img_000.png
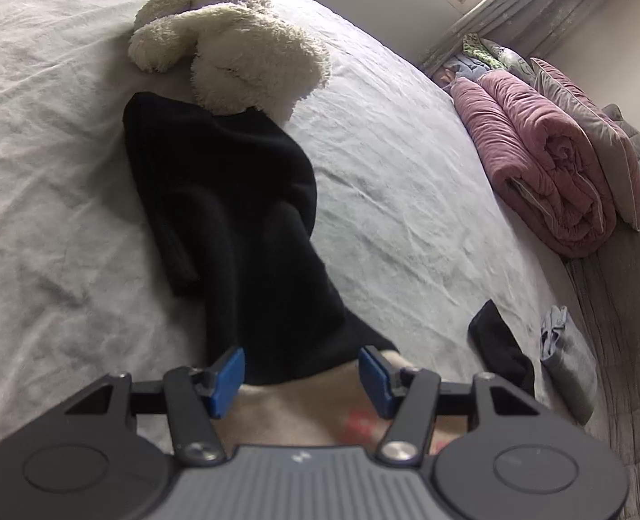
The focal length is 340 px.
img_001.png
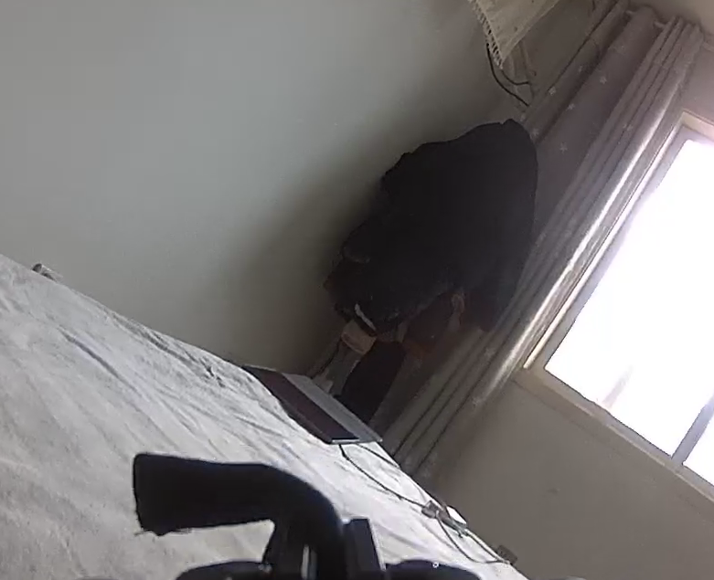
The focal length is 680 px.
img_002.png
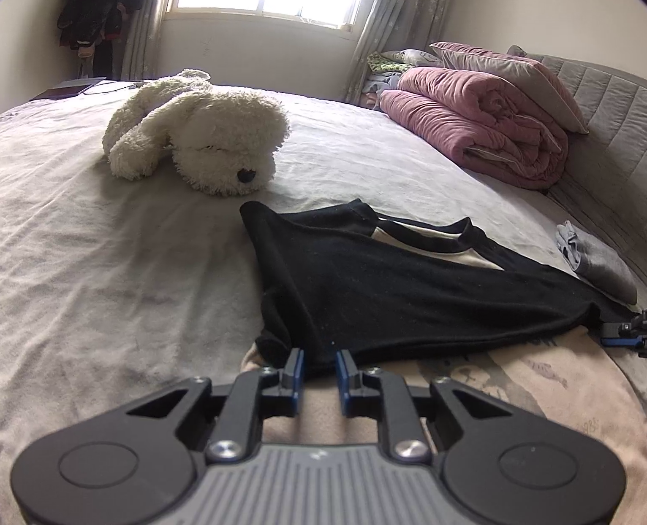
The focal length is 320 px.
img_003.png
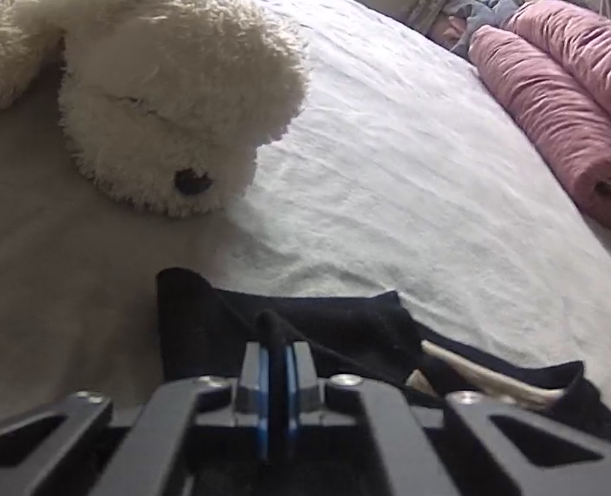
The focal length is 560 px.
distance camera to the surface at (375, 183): 17.6in
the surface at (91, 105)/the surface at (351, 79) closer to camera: the surface at (91, 105)
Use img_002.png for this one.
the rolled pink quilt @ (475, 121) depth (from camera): 30.9in
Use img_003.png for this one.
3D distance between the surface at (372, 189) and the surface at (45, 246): 10.7in
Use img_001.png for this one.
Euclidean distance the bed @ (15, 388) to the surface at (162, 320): 59.8in
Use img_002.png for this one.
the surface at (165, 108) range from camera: 10.1in
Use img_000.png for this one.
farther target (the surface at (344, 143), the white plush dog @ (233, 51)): the surface at (344, 143)
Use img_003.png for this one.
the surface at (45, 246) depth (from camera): 8.7in
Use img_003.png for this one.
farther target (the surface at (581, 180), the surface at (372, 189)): the surface at (581, 180)
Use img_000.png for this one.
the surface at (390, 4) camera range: 66.5in
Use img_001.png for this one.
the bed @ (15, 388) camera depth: 18.9in
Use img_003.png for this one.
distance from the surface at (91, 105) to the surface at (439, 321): 9.3in
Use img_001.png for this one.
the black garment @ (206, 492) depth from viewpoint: 4.9in
